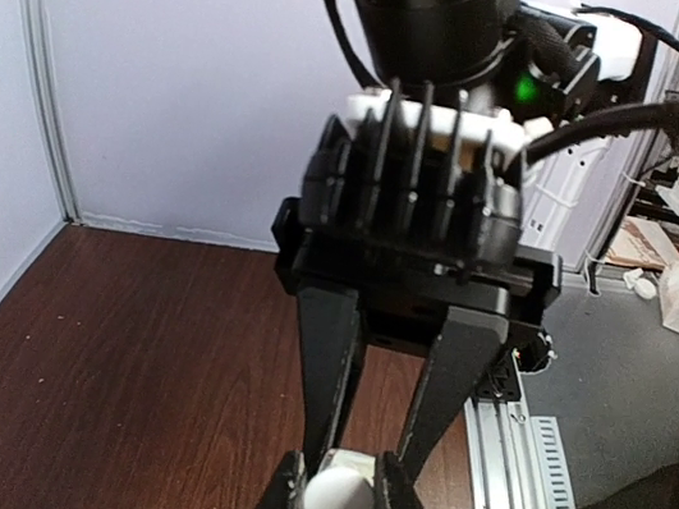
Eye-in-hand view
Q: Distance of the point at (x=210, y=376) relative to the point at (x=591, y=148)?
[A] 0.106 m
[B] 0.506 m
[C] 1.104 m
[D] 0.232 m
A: [B]
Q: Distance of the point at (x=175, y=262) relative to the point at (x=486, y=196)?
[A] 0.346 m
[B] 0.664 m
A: [B]
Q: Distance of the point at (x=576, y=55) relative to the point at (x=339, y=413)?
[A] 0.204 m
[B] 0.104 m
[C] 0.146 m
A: [A]
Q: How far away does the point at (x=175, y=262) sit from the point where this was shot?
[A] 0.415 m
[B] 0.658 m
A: [B]
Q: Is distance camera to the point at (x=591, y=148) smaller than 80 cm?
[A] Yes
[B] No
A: [A]
